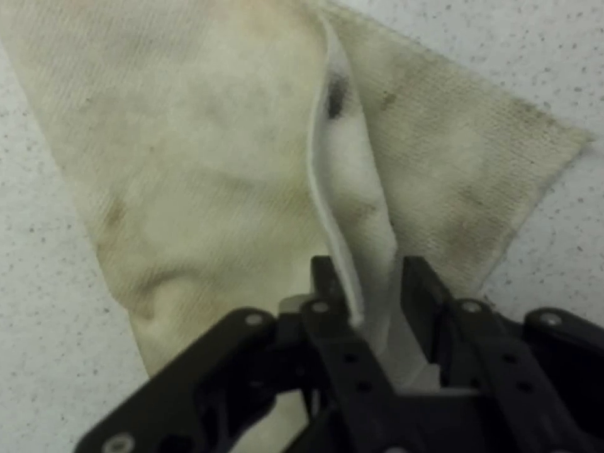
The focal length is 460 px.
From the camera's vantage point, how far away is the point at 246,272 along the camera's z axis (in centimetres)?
19.8

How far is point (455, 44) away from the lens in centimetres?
17.8

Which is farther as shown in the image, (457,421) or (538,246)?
(538,246)

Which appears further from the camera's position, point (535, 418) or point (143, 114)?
point (143, 114)

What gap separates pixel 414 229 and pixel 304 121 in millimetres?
65

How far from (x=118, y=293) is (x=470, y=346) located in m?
0.155

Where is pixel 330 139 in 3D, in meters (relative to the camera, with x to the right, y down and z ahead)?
(0.011, -0.033, 0.176)

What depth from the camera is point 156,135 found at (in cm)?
18.7

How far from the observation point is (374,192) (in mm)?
176

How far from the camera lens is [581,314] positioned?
205mm

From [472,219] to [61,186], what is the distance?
0.176 meters

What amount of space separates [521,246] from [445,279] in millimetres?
33

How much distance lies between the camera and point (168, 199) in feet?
0.633

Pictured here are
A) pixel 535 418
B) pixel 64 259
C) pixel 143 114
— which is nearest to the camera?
pixel 535 418

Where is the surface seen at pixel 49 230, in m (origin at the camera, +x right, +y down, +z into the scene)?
(-0.114, 0.002, 0.203)

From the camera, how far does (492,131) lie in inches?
7.30

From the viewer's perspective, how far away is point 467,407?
0.093 meters

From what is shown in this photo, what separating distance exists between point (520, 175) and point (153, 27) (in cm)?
15.7

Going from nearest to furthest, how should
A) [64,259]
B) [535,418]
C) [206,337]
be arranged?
[535,418] → [206,337] → [64,259]

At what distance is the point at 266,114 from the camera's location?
0.596 feet

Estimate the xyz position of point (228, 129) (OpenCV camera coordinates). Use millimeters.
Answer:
(-30, -39, 184)

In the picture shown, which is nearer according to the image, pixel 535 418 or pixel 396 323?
pixel 535 418
